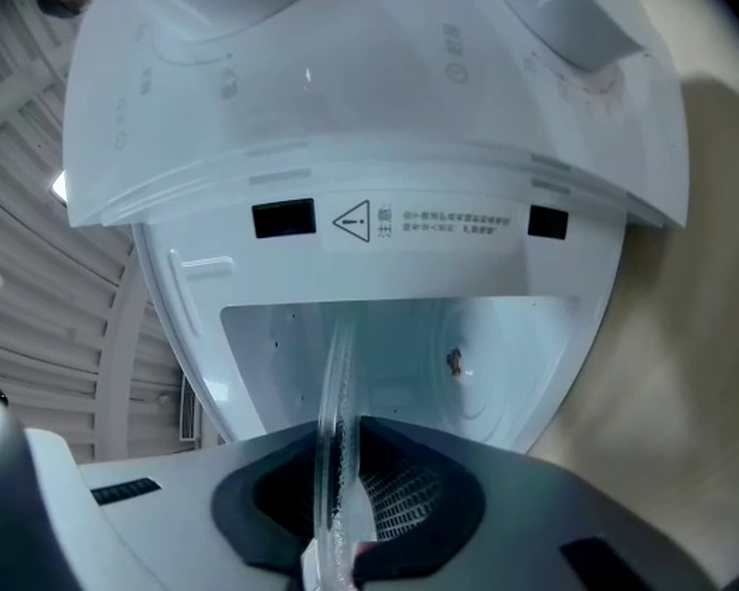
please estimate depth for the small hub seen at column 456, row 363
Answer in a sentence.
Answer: The camera sees the small hub seen at column 456, row 363 at a depth of 25.4 cm.
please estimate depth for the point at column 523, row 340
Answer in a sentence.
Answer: The camera sees the point at column 523, row 340 at a depth of 13.9 cm.
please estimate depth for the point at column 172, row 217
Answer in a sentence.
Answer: The camera sees the point at column 172, row 217 at a depth of 6.0 cm.
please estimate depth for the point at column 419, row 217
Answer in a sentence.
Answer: The camera sees the point at column 419, row 217 at a depth of 7.0 cm.
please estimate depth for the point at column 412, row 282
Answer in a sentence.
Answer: The camera sees the point at column 412, row 282 at a depth of 8.0 cm.
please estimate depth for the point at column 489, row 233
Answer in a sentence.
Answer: The camera sees the point at column 489, row 233 at a depth of 7.3 cm.
